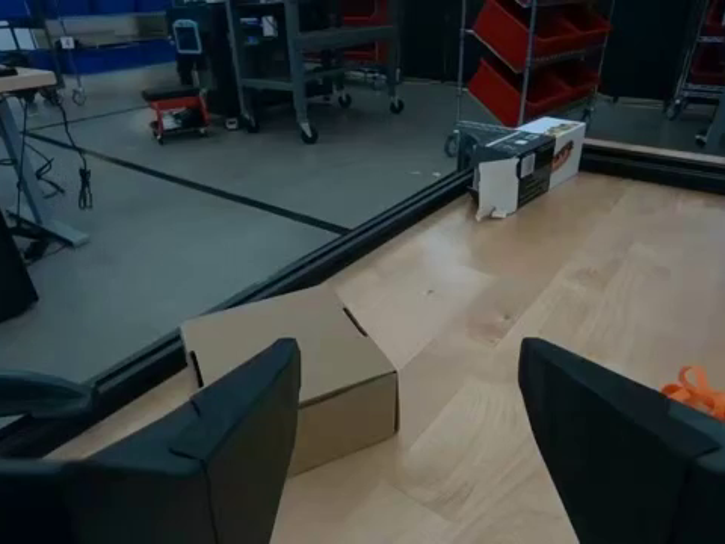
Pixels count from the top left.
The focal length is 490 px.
How far back from the lens is pixel column 506, row 302?

approximately 1.4 feet

How far back from the lens is pixel column 298, row 239?

approximately 7.1 feet

How far back from the lens is pixel column 83, row 168?

approximately 10.0 feet

How far back from the lens is pixel column 322, row 130?

approximately 12.5 feet

How far back from the lens is pixel column 620, row 325?

approximately 1.2 feet

